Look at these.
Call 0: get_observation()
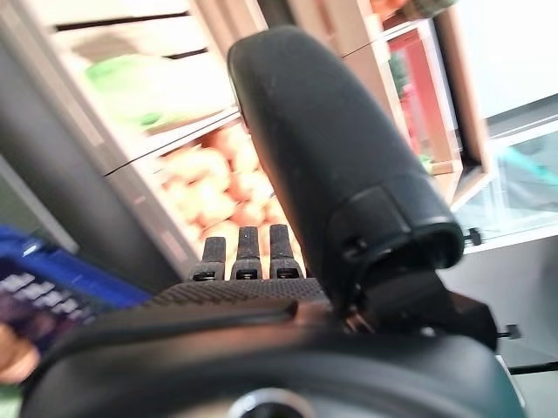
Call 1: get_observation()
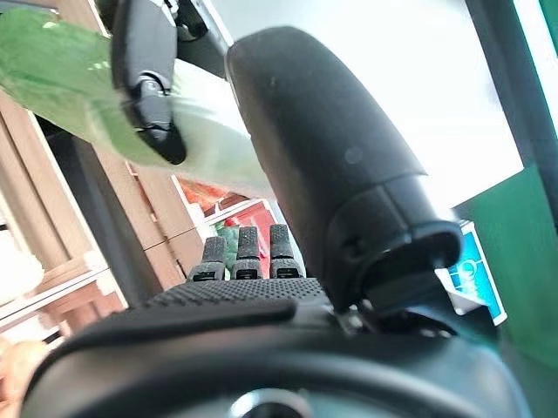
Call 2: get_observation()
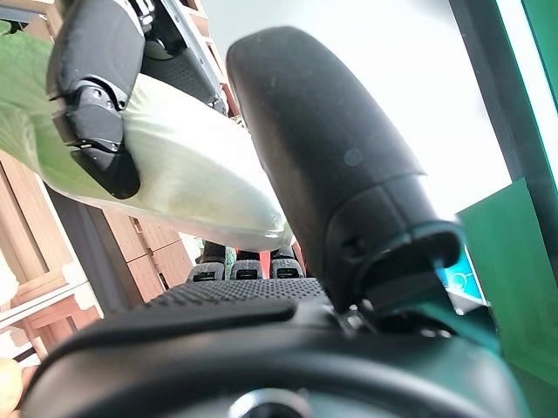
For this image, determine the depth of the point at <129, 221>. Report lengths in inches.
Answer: 17.2 inches
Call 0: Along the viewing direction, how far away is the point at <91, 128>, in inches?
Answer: 6.6 inches
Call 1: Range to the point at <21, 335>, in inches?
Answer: 15.9 inches
